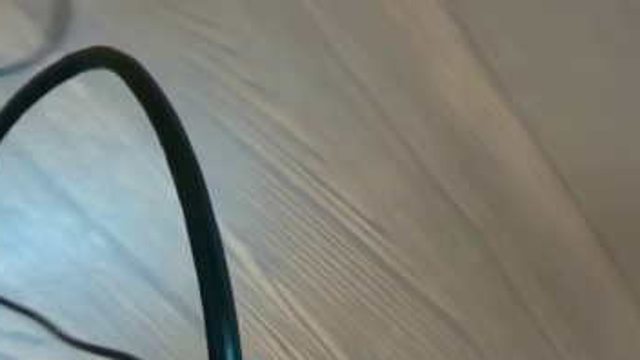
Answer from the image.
Which is nearest the camera out of the surface at (x=533, y=259) and the surface at (x=388, y=86)? The surface at (x=388, y=86)
Say which is more distant from the camera: the surface at (x=622, y=346) or the surface at (x=610, y=164). The surface at (x=622, y=346)
i need the depth for the surface at (x=24, y=280) About 39.7 cm
